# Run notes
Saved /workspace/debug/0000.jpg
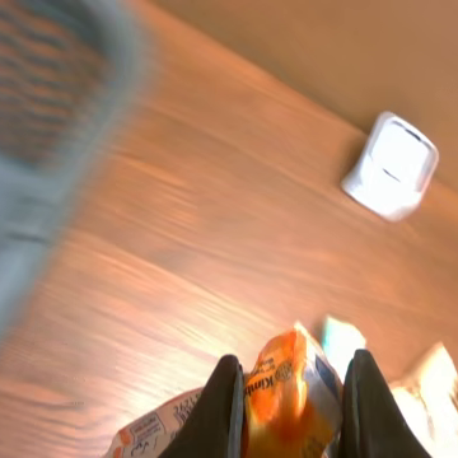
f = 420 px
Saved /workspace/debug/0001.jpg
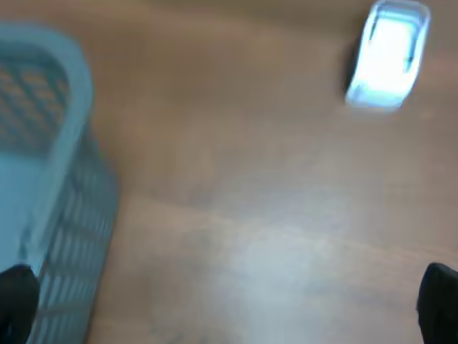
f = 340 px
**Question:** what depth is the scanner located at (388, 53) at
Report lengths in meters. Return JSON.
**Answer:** {"answer_m": 0.520}

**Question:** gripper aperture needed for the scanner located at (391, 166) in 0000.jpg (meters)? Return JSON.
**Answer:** {"answer_m": 0.115}

